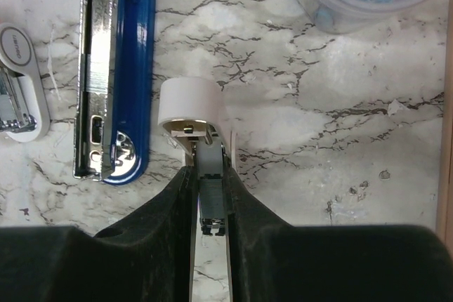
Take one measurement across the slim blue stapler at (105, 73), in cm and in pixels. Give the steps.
Physical size ≈ 3.8 cm
Endpoints: (78, 73), (151, 75)
Apparent size = √((151 - 78)² + (75 - 73)²) = 73 px
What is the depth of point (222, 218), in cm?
16.0
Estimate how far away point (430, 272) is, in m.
0.031
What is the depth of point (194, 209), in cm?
13.2
